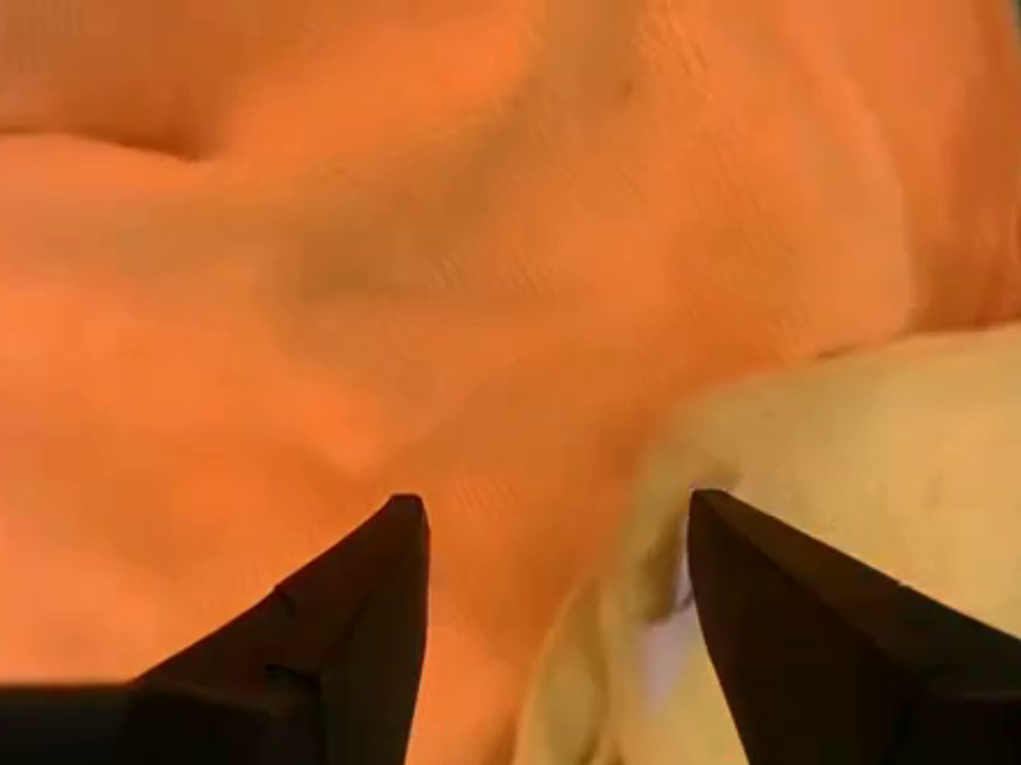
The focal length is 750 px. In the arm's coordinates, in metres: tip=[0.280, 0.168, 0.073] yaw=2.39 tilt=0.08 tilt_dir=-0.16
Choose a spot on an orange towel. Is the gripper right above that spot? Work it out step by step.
Orange towel: at (222, 266)
Going straight down, the gripper lands at: (552, 455)
Error right in the picture ≈ -0.053 m
Error up in the picture ≈ 0.035 m
Picture right, in the arm's axes = (cos(yaw), sin(yaw)) = (cos(2.39), sin(2.39)) = (-0.731, 0.683)
Picture up, in the arm's axes = (-sin(yaw), cos(yaw)) = (-0.683, -0.731)
Move = error right * picture right + error up * picture up = -0.053 * (-0.731, 0.683) + 0.035 * (-0.683, -0.731) = (0.015, -0.062) m
Target = tip + move = (0.280, 0.168) + (0.015, -0.062) = (0.295, 0.106) m
Distance to move = sqrt(0.015^2 + (-0.062)^2) = 0.064 m
Lined up (within 0.02 m)? 0.064 >= 0.02, so no
